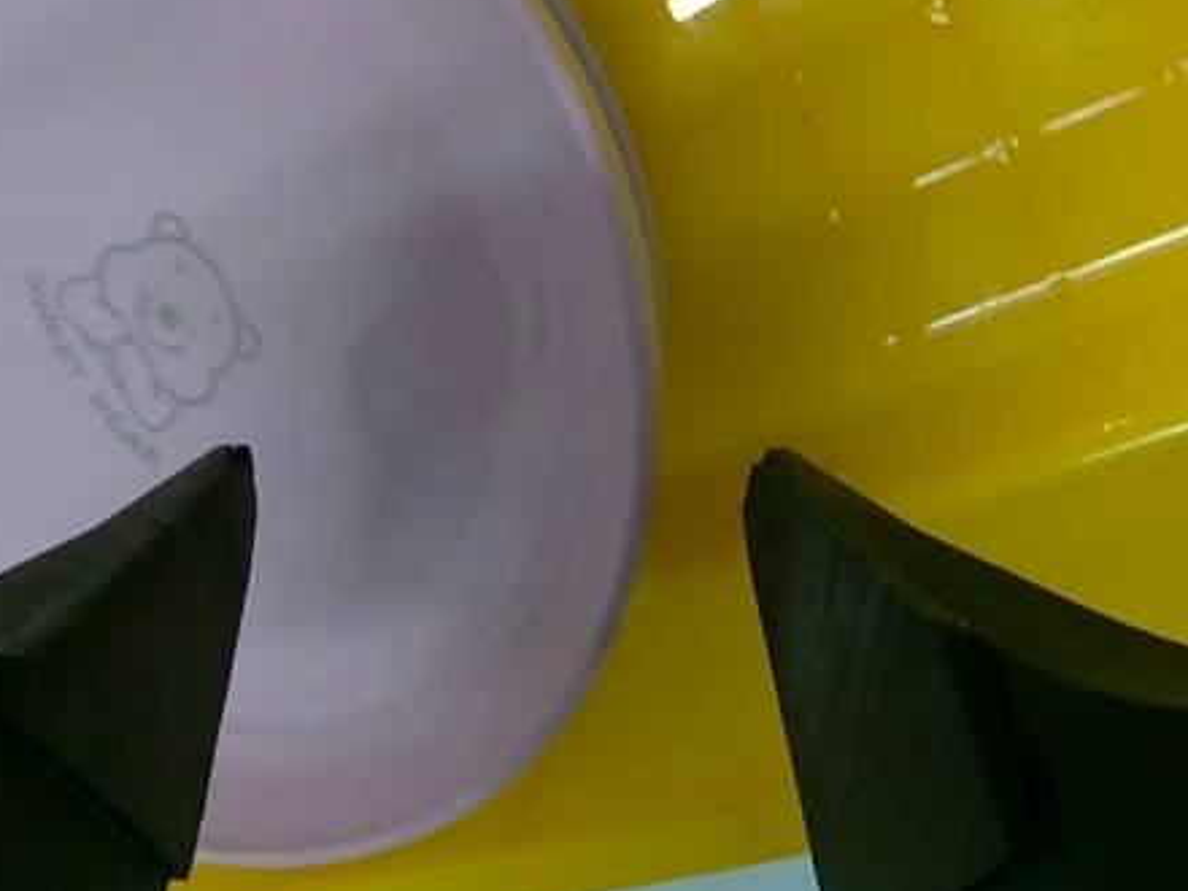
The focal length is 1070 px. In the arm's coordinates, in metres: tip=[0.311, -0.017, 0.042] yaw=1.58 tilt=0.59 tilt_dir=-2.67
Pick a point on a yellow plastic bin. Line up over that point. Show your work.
Yellow plastic bin: pixel (986, 60)
Going straight down, the gripper lands at: (528, 425)
Error right in the picture ~ 0.062 m
Error up in the picture ~ 0.052 m
Picture right, in the arm's axes = (cos(yaw), sin(yaw)) = (cos(1.58), sin(1.58)) = (-0.009, 1.000)
Picture up, in the arm's axes = (-sin(yaw), cos(yaw)) = (-1.000, -0.009)
Move = error right * picture right + error up * picture up = 0.062 * (-0.009, 1.000) + 0.052 * (-1.000, -0.009) = (-0.053, 0.062) m
New position = tip + move = (0.311, -0.017) + (-0.053, 0.062) = (0.258, 0.045) m
Length of the move = sqrt((-0.053)**2 + 0.062**2) = 0.082 m
Already lined up (within 0.02 m)? 0.082 >= 0.02, so no
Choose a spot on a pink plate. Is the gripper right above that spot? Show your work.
Pink plate: pixel (149, 249)
Going straight down, the gripper lands at: (528, 425)
Error right in the picture ~ -0.071 m
Error up in the picture ~ 0.020 m
Picture right, in the arm's axes = (cos(yaw), sin(yaw)) = (cos(1.58), sin(1.58)) = (-0.009, 1.000)
Picture up, in the arm's axes = (-sin(yaw), cos(yaw)) = (-1.000, -0.009)
Move = error right * picture right + error up * picture up = -0.071 * (-0.009, 1.000) + 0.020 * (-1.000, -0.009) = (-0.019, -0.071) m
New position = tip + move = (0.311, -0.017) + (-0.019, -0.071) = (0.292, -0.088) m
Length of the move = sqrt((-0.019)**2 + (-0.071)**2) = 0.073 m
Lined up (within 0.02 m)? 0.073 >= 0.02, so no
